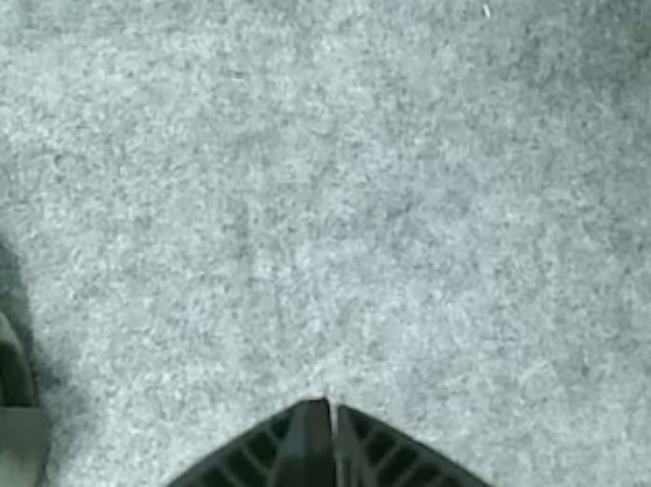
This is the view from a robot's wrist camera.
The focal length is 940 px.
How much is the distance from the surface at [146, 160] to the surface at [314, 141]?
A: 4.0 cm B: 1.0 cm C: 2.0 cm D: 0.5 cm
A: 4.0 cm
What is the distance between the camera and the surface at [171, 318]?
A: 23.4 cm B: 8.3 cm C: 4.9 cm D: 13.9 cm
A: 23.4 cm
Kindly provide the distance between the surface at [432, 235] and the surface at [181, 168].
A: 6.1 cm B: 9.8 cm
A: 6.1 cm
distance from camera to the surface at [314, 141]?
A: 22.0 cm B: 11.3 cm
A: 22.0 cm
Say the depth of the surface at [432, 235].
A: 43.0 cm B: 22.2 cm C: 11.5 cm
B: 22.2 cm
